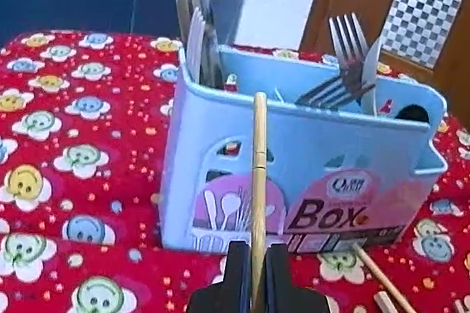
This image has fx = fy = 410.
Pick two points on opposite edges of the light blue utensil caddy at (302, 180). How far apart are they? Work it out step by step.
Real size ≈ 12.5 cm
Edge pixels: (293, 251), (319, 63)
Size in pixels = √((319 - 293)² + (251 - 63)²) = 190 px
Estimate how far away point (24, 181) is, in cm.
25.5
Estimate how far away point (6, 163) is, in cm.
25.6
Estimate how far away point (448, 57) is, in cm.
147.4
